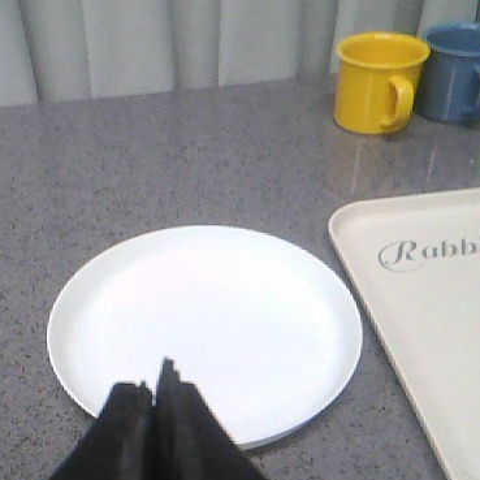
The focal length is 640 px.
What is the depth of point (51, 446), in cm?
34.4
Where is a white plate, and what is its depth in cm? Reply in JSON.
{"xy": [255, 321], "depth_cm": 40.6}
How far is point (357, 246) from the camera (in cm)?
45.2
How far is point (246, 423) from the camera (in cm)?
34.6
